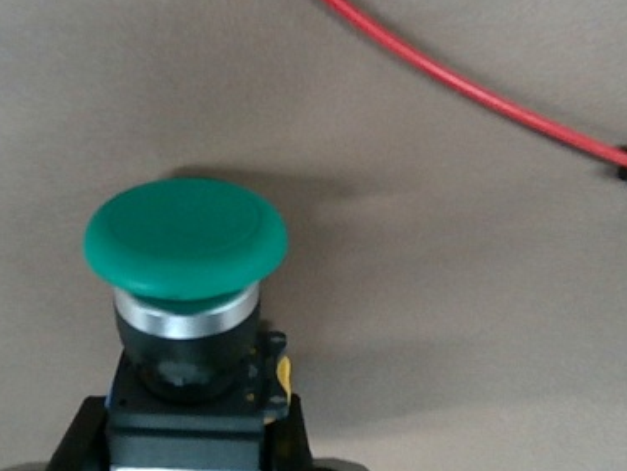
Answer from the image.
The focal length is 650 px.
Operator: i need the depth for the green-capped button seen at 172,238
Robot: 124 mm
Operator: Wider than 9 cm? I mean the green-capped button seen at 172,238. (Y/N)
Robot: N
